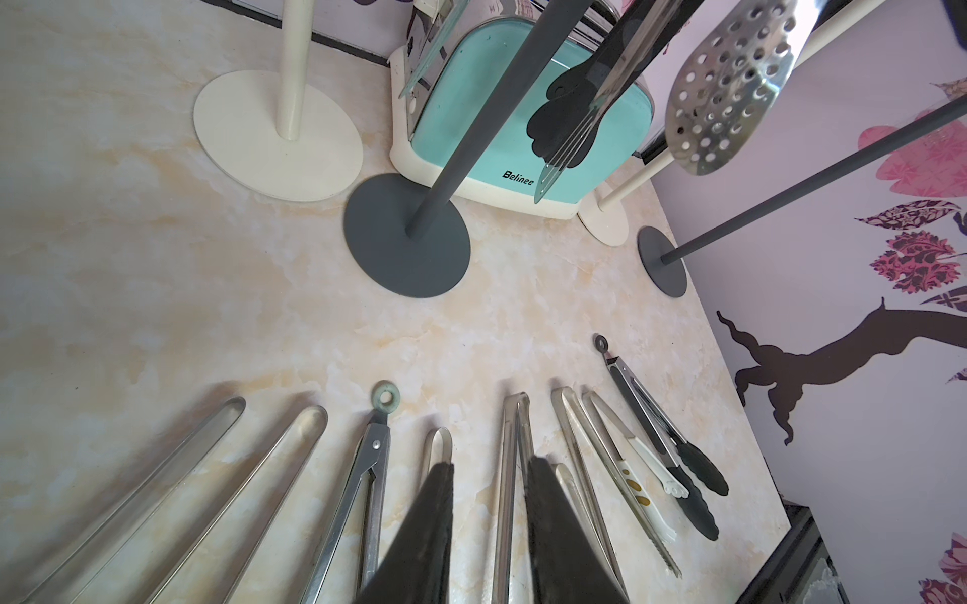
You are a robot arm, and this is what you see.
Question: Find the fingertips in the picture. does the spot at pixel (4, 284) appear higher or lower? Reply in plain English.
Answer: The spot at pixel (4, 284) is higher in the picture.

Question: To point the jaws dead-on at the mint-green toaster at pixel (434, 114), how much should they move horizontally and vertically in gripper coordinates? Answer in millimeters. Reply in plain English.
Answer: To line the gripper up with the mint-green toaster at pixel (434, 114) in its own frame, it should move 49 millimeters to the left and 83 millimeters up.

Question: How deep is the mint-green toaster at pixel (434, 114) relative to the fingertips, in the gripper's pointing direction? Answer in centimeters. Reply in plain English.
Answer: Measured along the approach axis, the fingertips are short of the mint-green toaster at pixel (434, 114) by 29.3 centimeters.

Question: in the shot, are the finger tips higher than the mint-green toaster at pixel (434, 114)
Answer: No.

